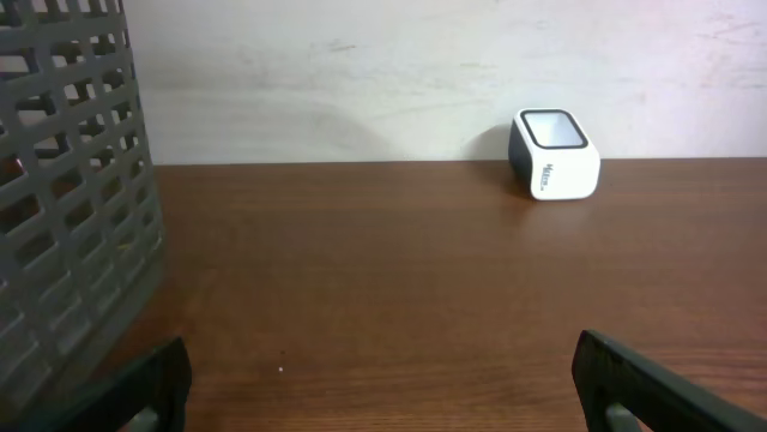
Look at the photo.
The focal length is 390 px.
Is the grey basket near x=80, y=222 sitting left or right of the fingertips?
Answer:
Left
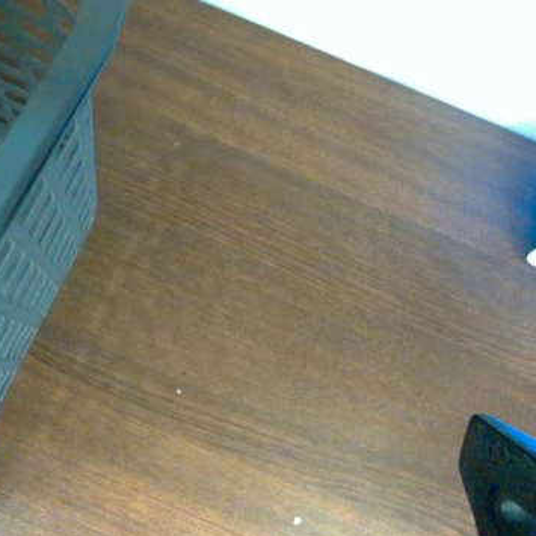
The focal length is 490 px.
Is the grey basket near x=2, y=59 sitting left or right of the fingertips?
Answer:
Left
